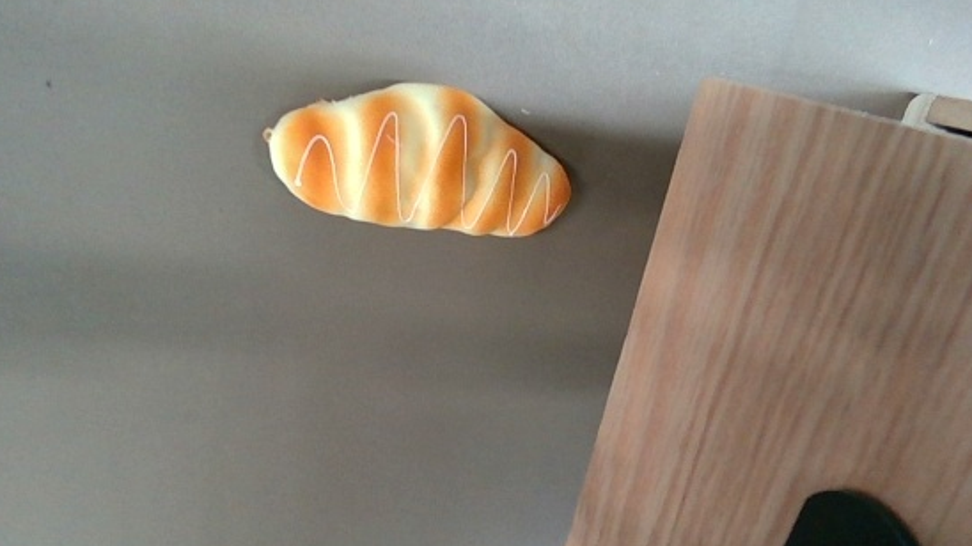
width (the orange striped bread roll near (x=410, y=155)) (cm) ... 6
